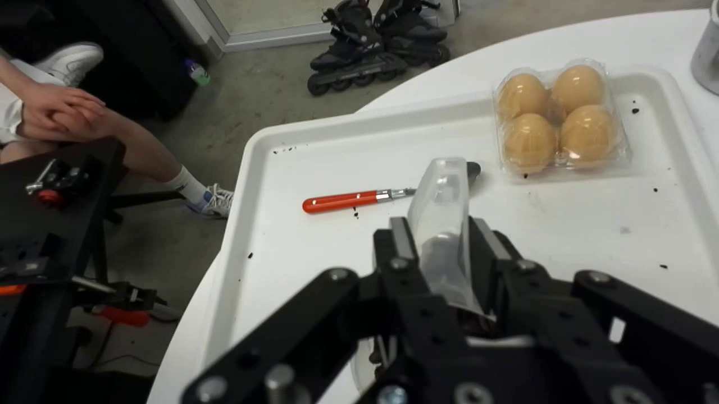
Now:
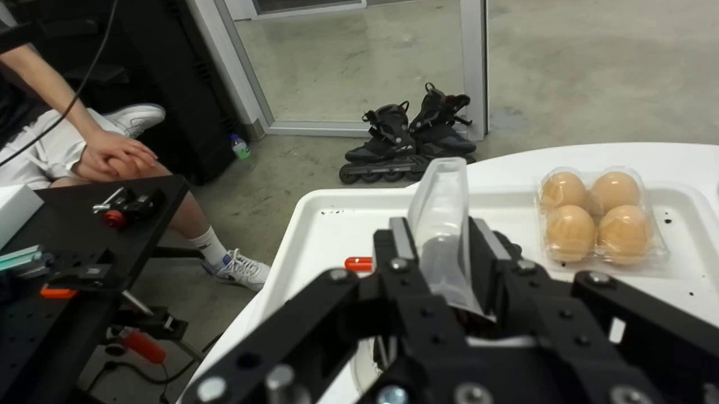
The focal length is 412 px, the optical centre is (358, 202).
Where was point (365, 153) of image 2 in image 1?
[331, 59]
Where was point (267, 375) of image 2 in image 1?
on the gripper
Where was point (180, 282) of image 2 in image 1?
[170, 224]
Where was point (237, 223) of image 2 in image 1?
[212, 156]
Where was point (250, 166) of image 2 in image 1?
[214, 92]
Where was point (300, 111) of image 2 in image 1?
[254, 21]
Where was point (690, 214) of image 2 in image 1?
[659, 100]
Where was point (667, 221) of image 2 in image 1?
[634, 111]
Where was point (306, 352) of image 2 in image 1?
on the gripper
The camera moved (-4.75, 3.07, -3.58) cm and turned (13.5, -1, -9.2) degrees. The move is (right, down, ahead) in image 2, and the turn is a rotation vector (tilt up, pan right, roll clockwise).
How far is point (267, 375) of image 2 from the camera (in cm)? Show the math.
Match in image 1: it moves with the camera, so can't triangulate
Depth ≈ 8.6 cm
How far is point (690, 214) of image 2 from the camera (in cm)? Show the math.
Match in image 1: (659, 100)
Lens distortion: small
Without the rotation = (659, 100) rotated by (-13.5, 1, 9.2) degrees = (670, 247)
Shift in y = 247 − 214 = 33 px
Pixels from centre = 247 − 202 = 45 px
Depth = (focal length × move down − pixels from centre × move ahead) / shift = (412 × 3.07 − 45 × (-3.58)) / 33 = (1264.84 − (-161.1)) / 33 = 1425.94 / 33 = 43.2 cm
